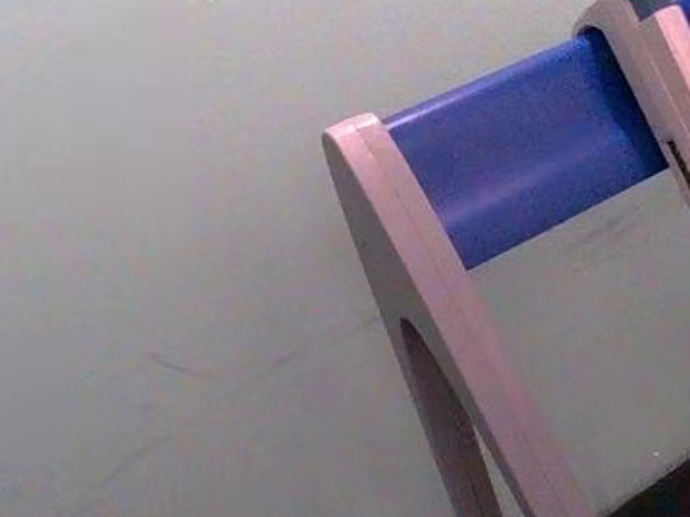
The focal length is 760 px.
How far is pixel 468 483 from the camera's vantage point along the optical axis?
1.277 ft

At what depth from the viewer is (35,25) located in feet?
1.29

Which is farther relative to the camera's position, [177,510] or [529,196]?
[177,510]

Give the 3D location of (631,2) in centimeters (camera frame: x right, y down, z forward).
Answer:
(10.9, -9.7, 28.0)

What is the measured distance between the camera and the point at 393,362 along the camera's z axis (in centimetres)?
46.1

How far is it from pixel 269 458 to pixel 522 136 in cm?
25.0

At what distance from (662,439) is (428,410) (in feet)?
0.75

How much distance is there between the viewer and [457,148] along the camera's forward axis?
29.0cm

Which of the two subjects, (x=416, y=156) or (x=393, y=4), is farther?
(x=393, y=4)

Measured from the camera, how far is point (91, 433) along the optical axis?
419mm

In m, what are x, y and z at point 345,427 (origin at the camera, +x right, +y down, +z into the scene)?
(0.001, 0.102, 0.455)

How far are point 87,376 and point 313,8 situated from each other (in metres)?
0.23

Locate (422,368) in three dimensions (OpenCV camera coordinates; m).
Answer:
(0.037, 0.053, 0.358)

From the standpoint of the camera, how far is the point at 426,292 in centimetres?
27.5

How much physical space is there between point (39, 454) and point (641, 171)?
0.34 m

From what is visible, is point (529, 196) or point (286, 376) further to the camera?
point (286, 376)

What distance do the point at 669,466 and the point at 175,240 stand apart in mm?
366

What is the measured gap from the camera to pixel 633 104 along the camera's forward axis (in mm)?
300

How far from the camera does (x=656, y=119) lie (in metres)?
0.28

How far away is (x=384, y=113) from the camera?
0.44 m

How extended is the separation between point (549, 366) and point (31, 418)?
0.996ft
